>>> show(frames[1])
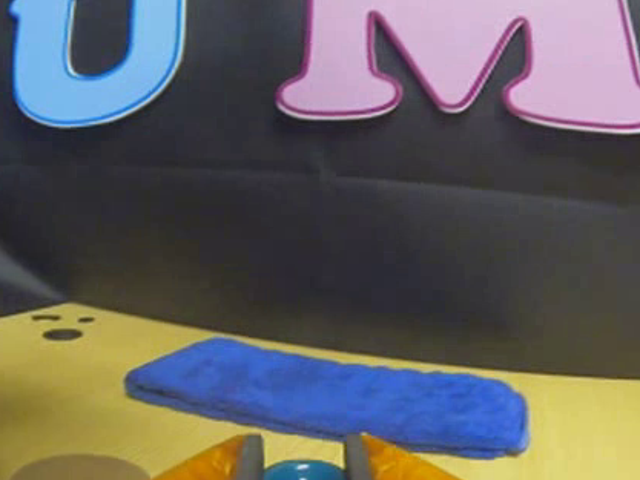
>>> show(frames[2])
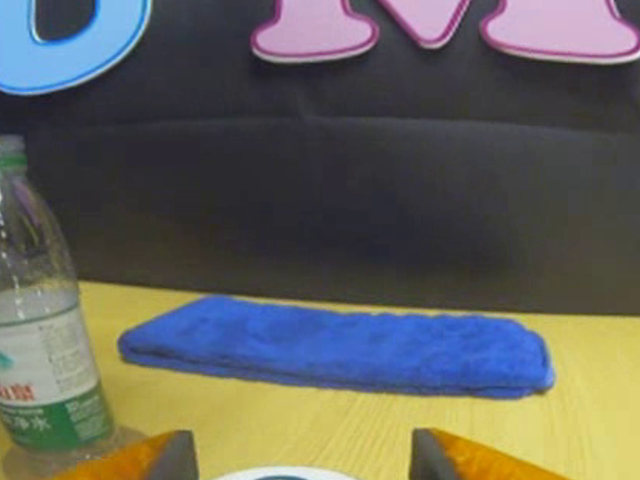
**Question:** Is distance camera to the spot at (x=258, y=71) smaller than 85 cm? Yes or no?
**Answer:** yes

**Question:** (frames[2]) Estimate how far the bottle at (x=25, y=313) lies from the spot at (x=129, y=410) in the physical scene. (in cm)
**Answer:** About 16.3 cm.

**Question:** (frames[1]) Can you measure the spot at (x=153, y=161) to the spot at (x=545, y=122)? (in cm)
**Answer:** roughly 43.9 cm

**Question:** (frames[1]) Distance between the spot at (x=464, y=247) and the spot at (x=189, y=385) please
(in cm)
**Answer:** It comes to 30.1 cm.

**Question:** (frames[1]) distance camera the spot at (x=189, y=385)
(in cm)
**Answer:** About 38.2 cm.

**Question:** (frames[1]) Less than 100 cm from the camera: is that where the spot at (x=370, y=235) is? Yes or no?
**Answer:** yes

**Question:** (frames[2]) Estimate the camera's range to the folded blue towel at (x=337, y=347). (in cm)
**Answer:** It's 37.4 cm away.

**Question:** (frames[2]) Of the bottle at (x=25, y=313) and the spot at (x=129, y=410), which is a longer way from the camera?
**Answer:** The spot at (x=129, y=410), I'd say.

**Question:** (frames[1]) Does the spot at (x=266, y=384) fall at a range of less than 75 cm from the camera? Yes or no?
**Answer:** yes

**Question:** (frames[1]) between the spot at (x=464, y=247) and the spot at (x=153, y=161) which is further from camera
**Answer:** Probably the spot at (x=153, y=161).

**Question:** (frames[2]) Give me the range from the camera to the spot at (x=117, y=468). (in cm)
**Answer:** Looks like 10.9 cm.

